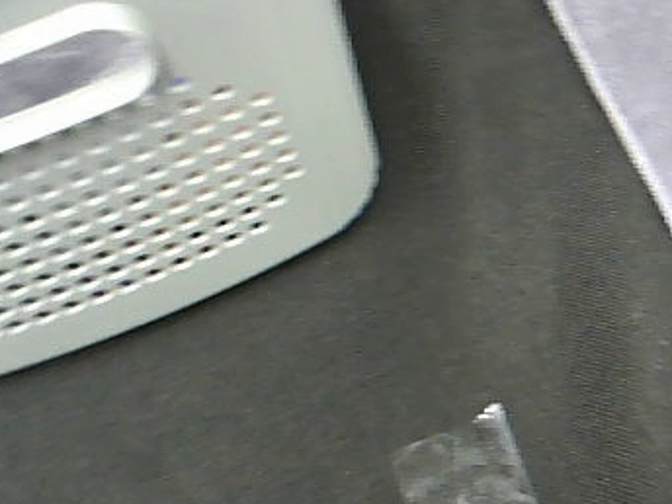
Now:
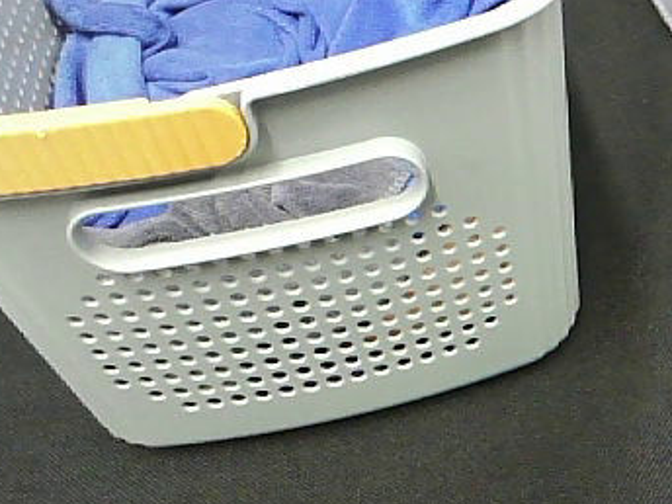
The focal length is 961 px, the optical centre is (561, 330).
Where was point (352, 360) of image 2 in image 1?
[115, 270]
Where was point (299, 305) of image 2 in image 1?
[30, 221]
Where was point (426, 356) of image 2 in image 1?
[206, 250]
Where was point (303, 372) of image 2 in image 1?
[58, 293]
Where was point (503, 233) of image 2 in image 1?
[265, 100]
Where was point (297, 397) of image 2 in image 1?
[59, 321]
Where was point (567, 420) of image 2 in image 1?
[383, 294]
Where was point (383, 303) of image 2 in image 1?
[136, 201]
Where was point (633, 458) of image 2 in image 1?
[461, 324]
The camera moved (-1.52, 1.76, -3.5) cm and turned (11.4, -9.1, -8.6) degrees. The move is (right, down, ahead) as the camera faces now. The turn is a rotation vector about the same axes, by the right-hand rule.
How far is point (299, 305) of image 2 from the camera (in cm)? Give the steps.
In image 1: (30, 221)
Lens distortion: too large to triangulate
Depth by eye ≈ 37.6 cm
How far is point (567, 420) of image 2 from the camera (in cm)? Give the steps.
In image 1: (383, 294)
Lens distortion: small
Corrected for the turn = (383, 294) rotated by (-11.4, 9.1, 8.6) degrees = (529, 470)
Shift in y = 470 − 420 = 50 px
Pixels from centre = 470 − 330 = 140 px
Depth = (focal length × move down − pixels from centre × move ahead) / shift = (961 × 1.76 − 140 × (-3.5)) / 50 = (1691.36 − (-490)) / 50 = 2181.36 / 50 = 43.6 cm
